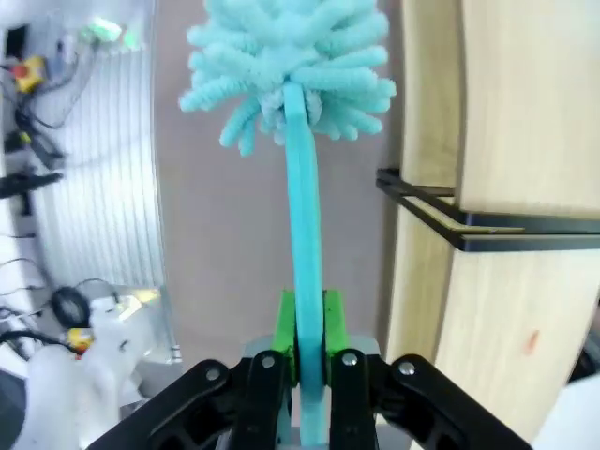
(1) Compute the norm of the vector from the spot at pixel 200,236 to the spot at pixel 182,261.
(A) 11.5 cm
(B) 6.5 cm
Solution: B
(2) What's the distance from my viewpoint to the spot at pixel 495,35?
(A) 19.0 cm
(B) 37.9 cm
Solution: A
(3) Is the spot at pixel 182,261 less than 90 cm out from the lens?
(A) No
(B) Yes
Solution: B
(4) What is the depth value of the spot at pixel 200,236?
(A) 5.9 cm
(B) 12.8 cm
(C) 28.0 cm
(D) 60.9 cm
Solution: D
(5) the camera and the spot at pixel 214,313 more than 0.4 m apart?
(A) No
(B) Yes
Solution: B
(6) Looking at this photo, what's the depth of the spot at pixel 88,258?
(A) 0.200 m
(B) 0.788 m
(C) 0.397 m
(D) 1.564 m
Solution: B
